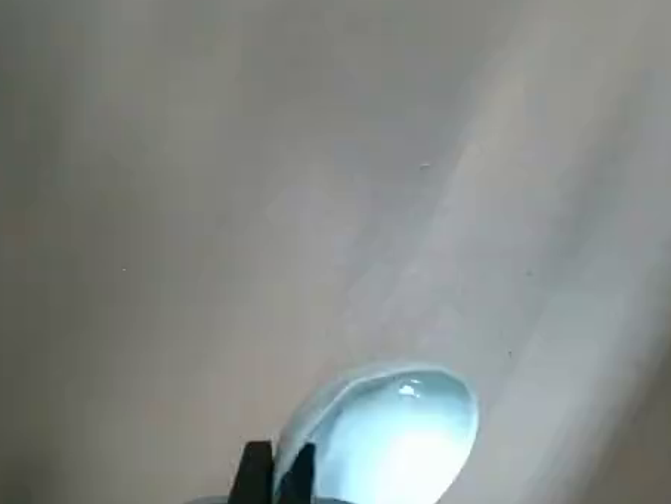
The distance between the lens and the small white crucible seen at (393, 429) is 15cm.
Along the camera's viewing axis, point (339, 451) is 15cm out.
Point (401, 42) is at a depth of 29cm.
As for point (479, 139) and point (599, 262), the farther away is point (599, 262).
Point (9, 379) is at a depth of 26cm.
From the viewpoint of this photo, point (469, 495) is 45cm away.
